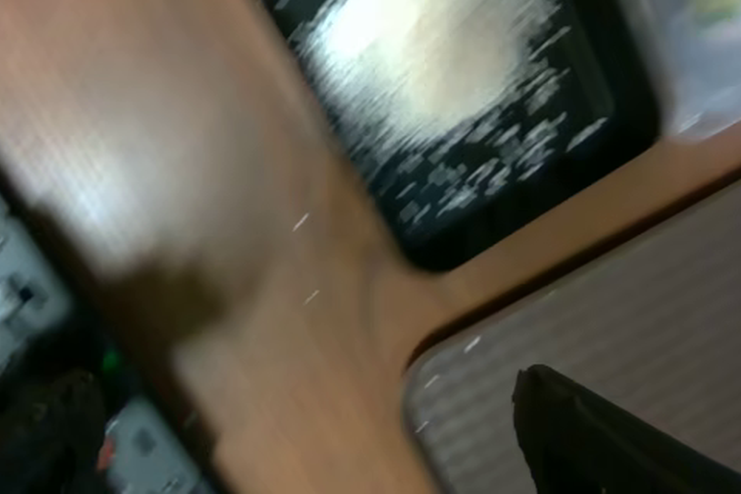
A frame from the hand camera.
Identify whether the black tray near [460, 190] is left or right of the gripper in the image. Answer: right
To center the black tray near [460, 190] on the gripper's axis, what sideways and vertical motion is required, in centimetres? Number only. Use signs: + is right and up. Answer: 10.2, -5.6
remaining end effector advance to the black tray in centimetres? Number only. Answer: 23.0
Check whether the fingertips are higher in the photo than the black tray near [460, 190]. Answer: no
